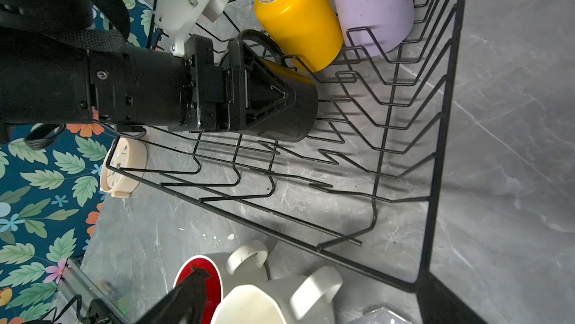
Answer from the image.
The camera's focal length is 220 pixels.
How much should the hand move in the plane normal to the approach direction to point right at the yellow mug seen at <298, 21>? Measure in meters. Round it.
In the gripper frame, pointing the fingers straight at the yellow mug seen at <298, 21> calls for a shift of 0.01 m to the left and 0.10 m up.
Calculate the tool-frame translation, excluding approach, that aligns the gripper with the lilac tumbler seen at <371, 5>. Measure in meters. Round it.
It's 0.06 m to the right and 0.11 m up in the gripper's frame.
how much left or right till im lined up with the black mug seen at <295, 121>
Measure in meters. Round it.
Around 0.01 m to the left.
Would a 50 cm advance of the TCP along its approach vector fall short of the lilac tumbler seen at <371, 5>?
No.
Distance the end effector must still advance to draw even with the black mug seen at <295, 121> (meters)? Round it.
Approx. 0.16 m.
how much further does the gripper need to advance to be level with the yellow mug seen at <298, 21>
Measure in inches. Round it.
Around 8 in forward.
